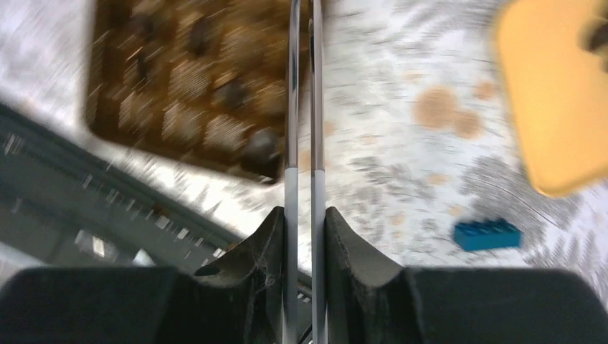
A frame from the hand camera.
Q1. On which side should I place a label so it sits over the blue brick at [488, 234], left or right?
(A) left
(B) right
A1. B

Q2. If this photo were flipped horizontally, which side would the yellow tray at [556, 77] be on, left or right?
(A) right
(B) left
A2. B

